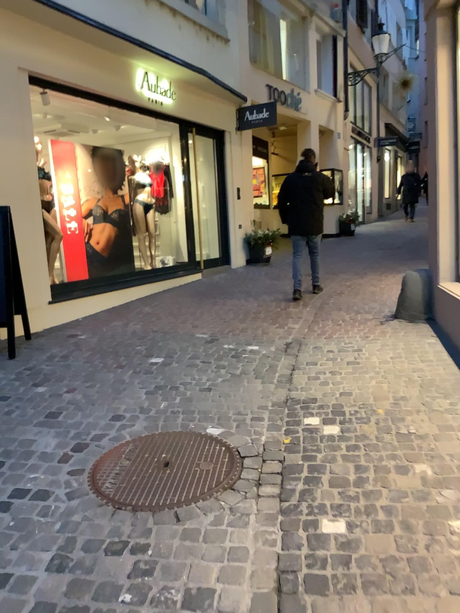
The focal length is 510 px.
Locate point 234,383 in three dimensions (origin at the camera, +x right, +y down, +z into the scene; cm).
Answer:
(4, 57, 353)

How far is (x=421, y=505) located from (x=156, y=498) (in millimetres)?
1099

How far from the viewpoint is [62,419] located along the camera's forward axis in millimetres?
3031

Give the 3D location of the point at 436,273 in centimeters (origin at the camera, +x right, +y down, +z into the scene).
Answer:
(185, -24, 459)

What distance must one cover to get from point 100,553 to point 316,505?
86cm

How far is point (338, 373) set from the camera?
3.60 meters

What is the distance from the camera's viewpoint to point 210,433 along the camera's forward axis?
110 inches

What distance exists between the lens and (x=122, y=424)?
295 centimetres

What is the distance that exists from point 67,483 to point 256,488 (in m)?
0.87

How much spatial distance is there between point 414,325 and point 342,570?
3.26 metres

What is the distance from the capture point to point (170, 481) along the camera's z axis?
7.70 ft

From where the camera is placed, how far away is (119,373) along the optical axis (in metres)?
3.78

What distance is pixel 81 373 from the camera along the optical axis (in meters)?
3.79

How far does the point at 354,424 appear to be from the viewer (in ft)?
9.19

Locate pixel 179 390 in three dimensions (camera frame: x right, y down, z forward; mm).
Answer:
(-330, 606, 3432)

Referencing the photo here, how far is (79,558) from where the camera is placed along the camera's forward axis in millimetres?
1852

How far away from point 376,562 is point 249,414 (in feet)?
4.43

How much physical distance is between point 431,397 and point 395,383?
0.31m
